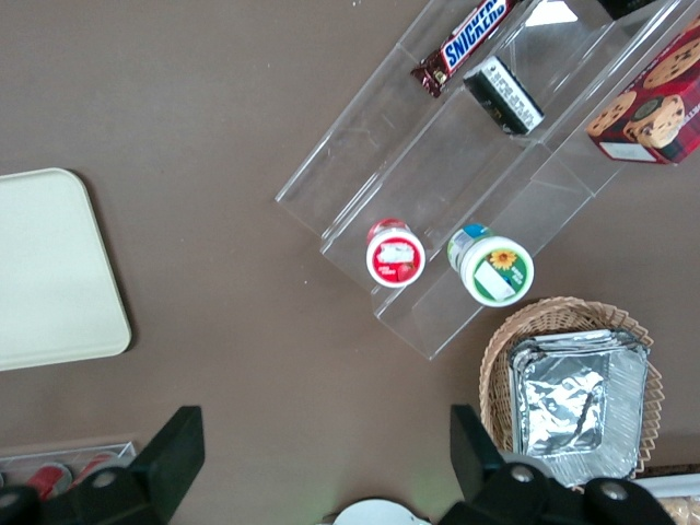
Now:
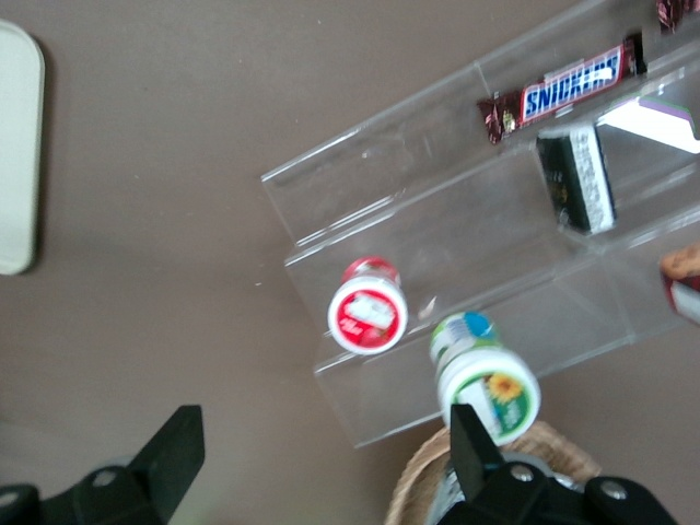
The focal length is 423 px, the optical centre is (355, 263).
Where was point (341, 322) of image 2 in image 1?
[379, 269]
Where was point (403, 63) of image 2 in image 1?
[343, 68]
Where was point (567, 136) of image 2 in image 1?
[479, 70]
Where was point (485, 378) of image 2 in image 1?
[488, 257]
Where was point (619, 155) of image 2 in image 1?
[536, 62]
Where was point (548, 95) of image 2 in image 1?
[460, 43]
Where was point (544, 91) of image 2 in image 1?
[455, 42]
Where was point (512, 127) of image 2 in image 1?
[444, 78]
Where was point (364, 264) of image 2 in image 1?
[378, 226]
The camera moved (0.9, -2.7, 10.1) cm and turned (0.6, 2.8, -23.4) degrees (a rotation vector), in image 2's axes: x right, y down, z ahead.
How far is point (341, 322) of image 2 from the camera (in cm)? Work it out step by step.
Same point in image 1: (379, 269)
Lens distortion: small
Corrected for the turn = (379, 269) rotated by (-0.6, -2.8, 23.4) degrees = (354, 278)
Shift in y = 278 - 322 = -44 px
Pixels from centre = 278 - 263 = 15 px
Depth = (focal length * move down - pixels from centre * move ahead) / shift = (423 * (-2.7) - 15 * 10.1) / (-44) = (-1142.1 - 151.5) / (-44) = -1293.6 / (-44) = 29.4 cm
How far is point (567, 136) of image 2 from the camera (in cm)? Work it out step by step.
Same point in image 1: (479, 70)
Lens distortion: small
Corrected for the turn = (479, 70) rotated by (-0.6, -2.8, 23.4) degrees = (521, 138)
Shift in x = 521 - 567 = -46 px
Pixels from centre = 521 - 355 = 166 px
Depth = (focal length * move right - pixels from centre * move ahead) / shift = (423 * 0.9 - 166 * 10.1) / (-46) = (380.7 - 1676.6) / (-46) = -1295.9 / (-46) = 28.2 cm
